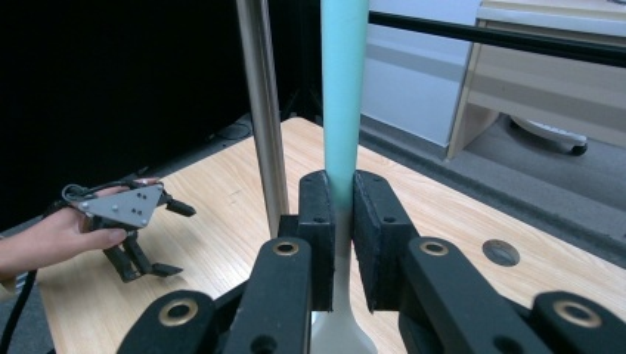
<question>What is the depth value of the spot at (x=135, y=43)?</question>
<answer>1.23 m.</answer>
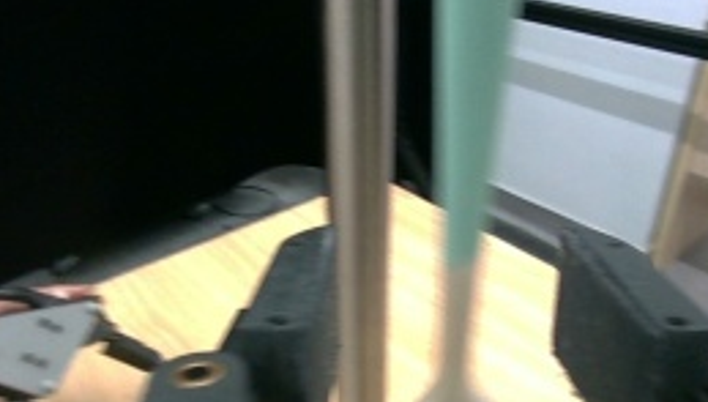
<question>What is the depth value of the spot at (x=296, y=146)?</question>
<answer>1.52 m.</answer>
